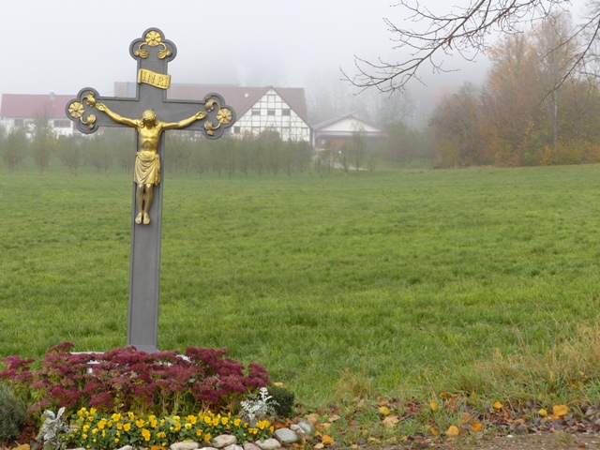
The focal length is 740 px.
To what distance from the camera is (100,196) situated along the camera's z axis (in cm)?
2802

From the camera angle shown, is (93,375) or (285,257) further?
(285,257)

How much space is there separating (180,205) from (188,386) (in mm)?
19544

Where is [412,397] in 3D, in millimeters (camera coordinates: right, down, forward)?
(745, 1150, 4914)

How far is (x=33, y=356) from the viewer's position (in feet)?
23.2

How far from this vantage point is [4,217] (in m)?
20.7

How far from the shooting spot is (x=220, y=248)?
1459cm

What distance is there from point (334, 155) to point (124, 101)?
141ft

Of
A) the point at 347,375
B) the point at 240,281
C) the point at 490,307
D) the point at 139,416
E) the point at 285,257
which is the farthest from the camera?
the point at 285,257

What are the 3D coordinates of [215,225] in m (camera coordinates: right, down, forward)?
(-2.11, 0.01, 18.39)

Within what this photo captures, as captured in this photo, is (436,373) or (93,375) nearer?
(93,375)

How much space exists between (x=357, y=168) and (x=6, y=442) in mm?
45194

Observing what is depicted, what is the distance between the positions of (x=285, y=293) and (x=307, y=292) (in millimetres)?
330

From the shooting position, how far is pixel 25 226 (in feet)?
60.5

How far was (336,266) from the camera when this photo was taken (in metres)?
12.3

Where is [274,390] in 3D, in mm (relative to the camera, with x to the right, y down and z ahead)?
(-160, 1024, 4574)

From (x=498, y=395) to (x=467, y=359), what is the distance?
172 cm

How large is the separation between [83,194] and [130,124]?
23450mm

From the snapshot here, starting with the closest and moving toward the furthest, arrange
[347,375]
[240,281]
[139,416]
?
1. [139,416]
2. [347,375]
3. [240,281]

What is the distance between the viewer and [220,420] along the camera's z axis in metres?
4.20

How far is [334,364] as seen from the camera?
666cm

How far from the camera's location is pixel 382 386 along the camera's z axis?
566 cm

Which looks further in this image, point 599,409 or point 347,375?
point 347,375
